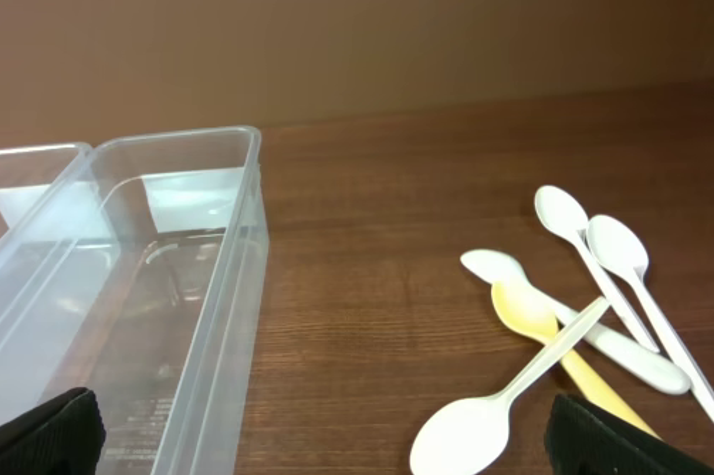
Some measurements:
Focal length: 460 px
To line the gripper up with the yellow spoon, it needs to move 13.0cm to the right.
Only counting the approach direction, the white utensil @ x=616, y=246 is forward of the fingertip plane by 23.4cm.
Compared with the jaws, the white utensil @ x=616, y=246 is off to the right.
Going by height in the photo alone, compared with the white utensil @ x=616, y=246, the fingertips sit lower.
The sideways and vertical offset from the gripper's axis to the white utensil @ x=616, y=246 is 21.3cm to the right and 6.9cm down.
